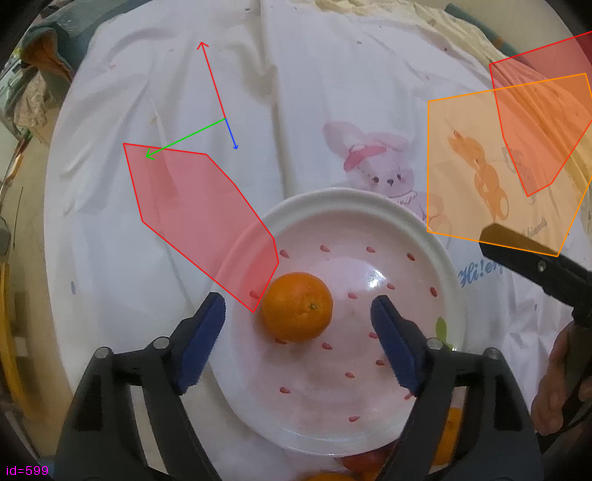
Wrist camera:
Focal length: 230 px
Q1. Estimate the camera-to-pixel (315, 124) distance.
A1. 8.3 inches.

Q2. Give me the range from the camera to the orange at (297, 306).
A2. 5.1 inches.

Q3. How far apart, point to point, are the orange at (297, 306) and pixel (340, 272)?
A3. 2.2 inches.

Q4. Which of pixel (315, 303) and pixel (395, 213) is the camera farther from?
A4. Pixel (395, 213).

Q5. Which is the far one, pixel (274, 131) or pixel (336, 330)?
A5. Pixel (274, 131).

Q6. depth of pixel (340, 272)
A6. 6.8 inches.

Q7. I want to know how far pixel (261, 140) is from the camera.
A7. 7.3 inches.

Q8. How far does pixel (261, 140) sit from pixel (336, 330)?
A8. 6.6 inches.

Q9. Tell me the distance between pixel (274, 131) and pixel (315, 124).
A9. 1.9 inches.

